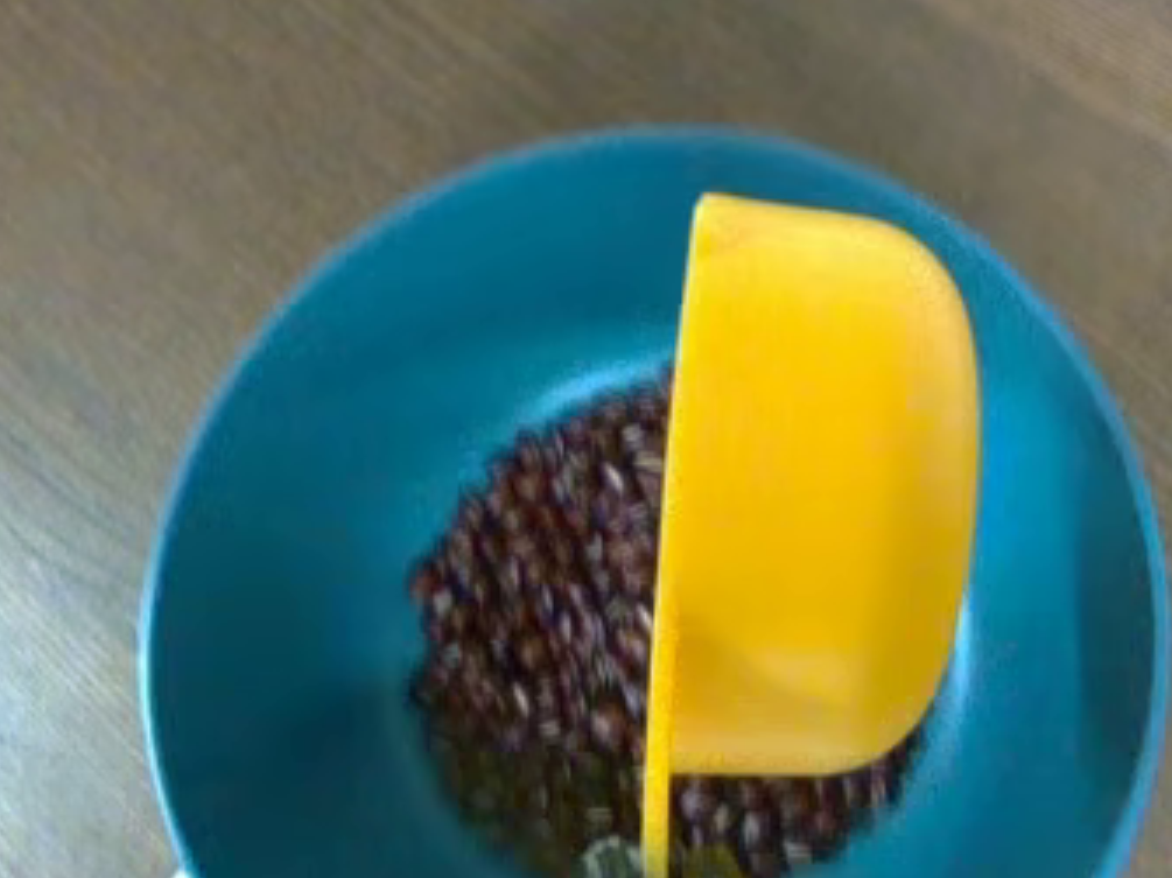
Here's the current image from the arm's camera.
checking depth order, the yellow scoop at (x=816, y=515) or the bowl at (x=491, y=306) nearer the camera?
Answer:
yellow scoop
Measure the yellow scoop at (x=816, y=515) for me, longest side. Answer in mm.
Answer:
55
